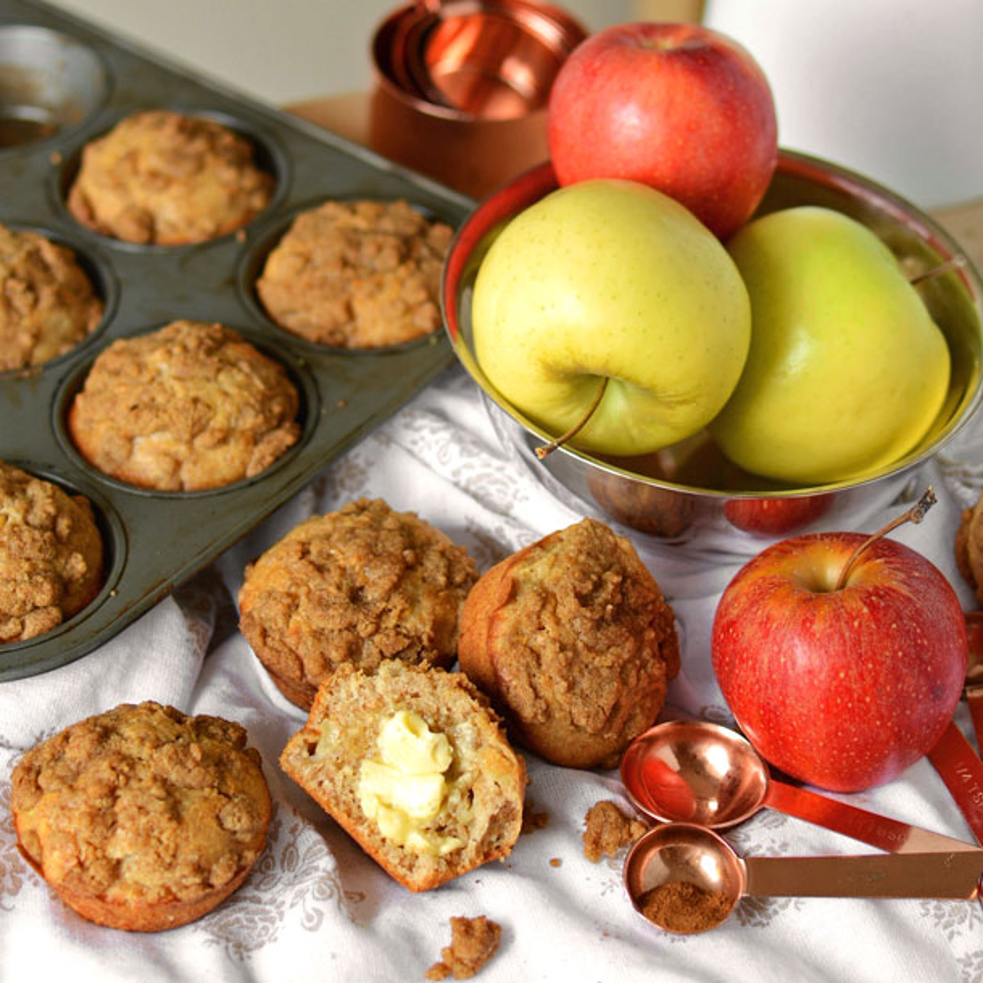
Q1. Give me the range from the camera to the muffin half with butter.
A1. It's 47.2 centimeters away.

Q2. How wide should I open the fingers to get around the green apple located at (611, 318)?
A2. 7.7 centimeters, roughly.

Q3. 3 centimeters of clearance, enough for the muffin half with butter? Yes or no?
A3. No.

Q4. how far away is the red apple located at (841, 658) from the muffin located at (142, 816)
A4. I'd say 18.9 centimeters.

Q5. Depth of the green apple located at (611, 318) from the viewer?
A5. About 47.0 centimeters.

Q6. Would you say the muffin located at (142, 816) is wider than 12 centimeters? Yes or no?
A6. No.

